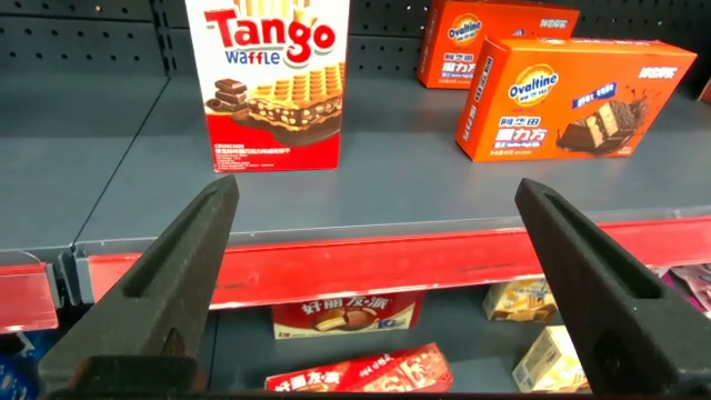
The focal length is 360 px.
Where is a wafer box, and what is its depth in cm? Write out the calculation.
Location: (272, 82)
Opposite edges: (200, 86), (344, 86)
Size in the image = 344 - 200 = 144 px
Actual size ≈ 10.6 cm
Depth = focal length · actual size / size in the image = 360 · 10.6 / 144 = 26.5 cm
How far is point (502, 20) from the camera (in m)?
0.476
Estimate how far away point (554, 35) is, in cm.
50.2
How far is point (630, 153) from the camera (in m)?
0.369
